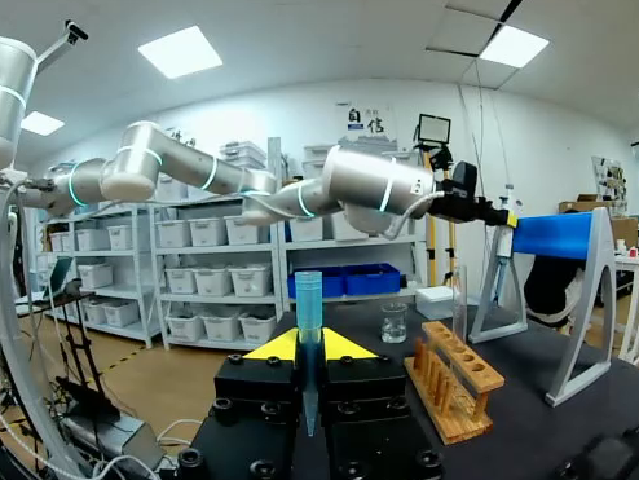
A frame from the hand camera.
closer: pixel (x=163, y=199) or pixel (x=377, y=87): Pixel (x=163, y=199)
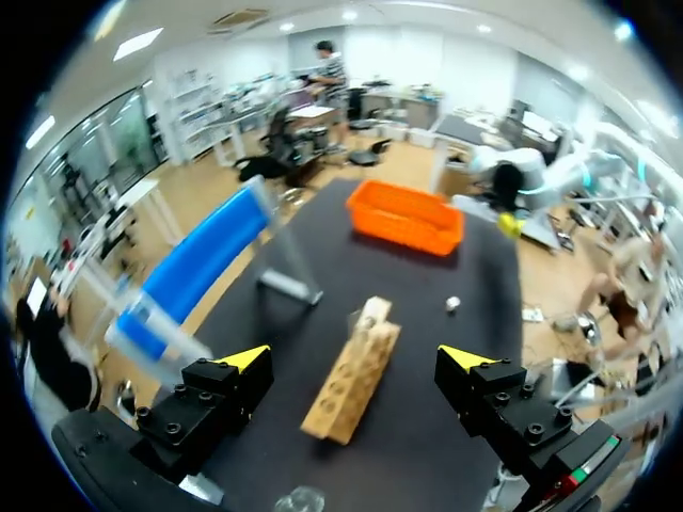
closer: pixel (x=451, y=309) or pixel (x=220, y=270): Pixel (x=220, y=270)
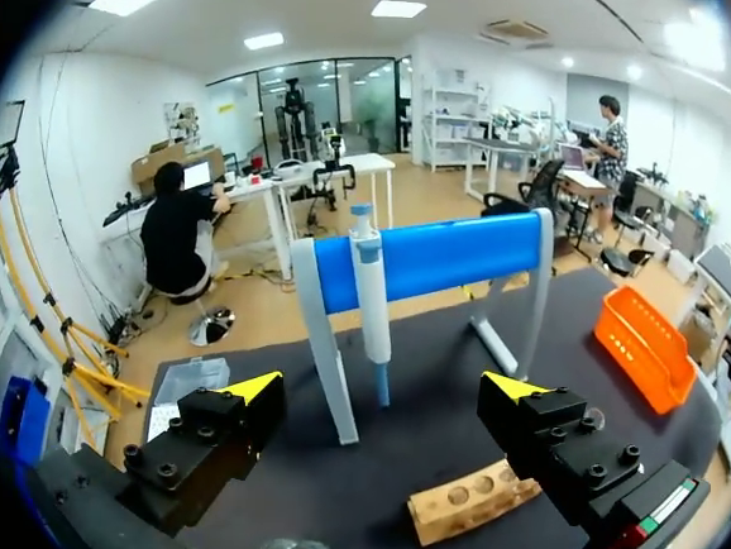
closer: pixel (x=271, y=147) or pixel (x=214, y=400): Pixel (x=214, y=400)
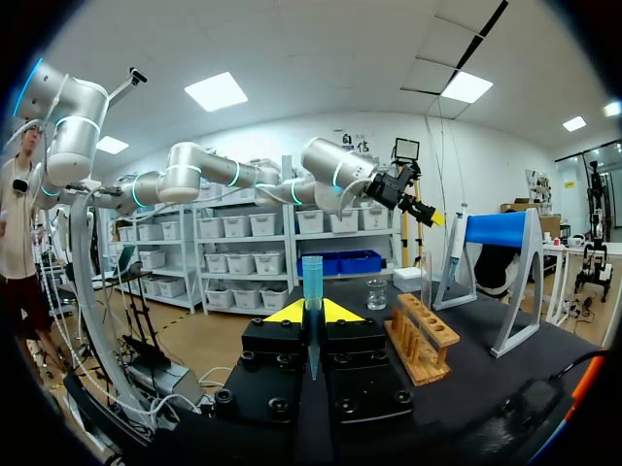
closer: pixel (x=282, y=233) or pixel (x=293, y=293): Pixel (x=293, y=293)
